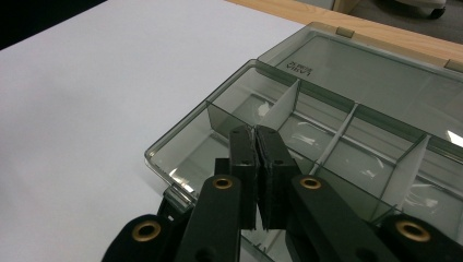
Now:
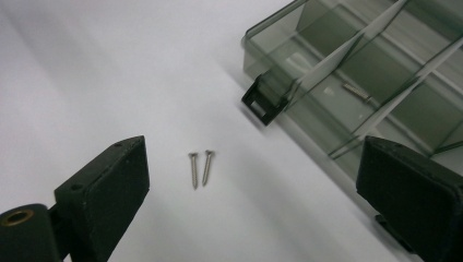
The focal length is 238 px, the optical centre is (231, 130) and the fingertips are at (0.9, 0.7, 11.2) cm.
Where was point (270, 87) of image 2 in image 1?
[176, 202]
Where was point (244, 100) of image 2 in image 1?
[160, 214]
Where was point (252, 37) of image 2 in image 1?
[156, 153]
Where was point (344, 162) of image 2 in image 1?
out of view
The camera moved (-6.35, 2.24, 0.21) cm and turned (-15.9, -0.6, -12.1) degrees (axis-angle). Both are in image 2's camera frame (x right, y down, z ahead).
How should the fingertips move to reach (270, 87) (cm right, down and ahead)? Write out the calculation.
Match in image 1: (176, 202)
Lens distortion: small
Corrected for the turn = (176, 202) rotated by (15.9, 0.6, 12.1) degrees = (174, 122)
Shift in x = 174 − 270 = -96 px
Pixels from centre = 174 − 231 = -57 px
Depth = (focal length × move right − pixels from centre × move ahead) ÷ shift = (238 × (-6.35) − (-57) × 0.21) ÷ (-96) = (-1511.3 − (-11.97)) ÷ (-96) = -1499.33 ÷ (-96) = 15.6 cm
Right of the camera = (x − centre x) × depth ÷ focal length = (270 − 231) × 15.6 ÷ 238 = 2.6 cm
Down from the camera = (y − centre y) × depth ÷ focal length = (87 − 130) × 15.6 ÷ 238 = -2.8 cm
From the fingertips = (right, down, depth) − fingertips = (2.6, -2.8, 15.6) − (0.9, 0.7, 11.2) = (1.7, -3.5, 4.4) cm
Is that point where the fingertips would close? no
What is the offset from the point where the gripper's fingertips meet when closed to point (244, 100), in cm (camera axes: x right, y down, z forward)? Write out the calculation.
Match in image 1: (160, 214)
Lens distortion: small
Corrected for the turn = (160, 214) rotated by (15.9, 0.6, 12.1) degrees = (158, 130)
Shift in x = 158 − 244 = -86 px
Pixels from centre = 158 − 231 = -73 px
Depth = (focal length × move right − pixels from centre × move ahead) ÷ shift = (238 × (-6.35) − (-73) × 0.21) ÷ (-86) = (-1511.3 − (-15.33)) ÷ (-86) = -1495.97 ÷ (-86) = 17.4 cm
Right of the camera = (x − centre x) × depth ÷ focal length = (244 − 231) × 17.4 ÷ 238 = 1.0 cm
Down from the camera = (y − centre y) × depth ÷ focal length = (100 − 130) × 17.4 ÷ 238 = -2.2 cm
From the fingertips = (right, down, depth) − fingertips = (1.0, -2.2, 17.4) − (0.9, 0.7, 11.2) = (0.1, -2.9, 6.2) cm
Is that point where the fingertips would close? no
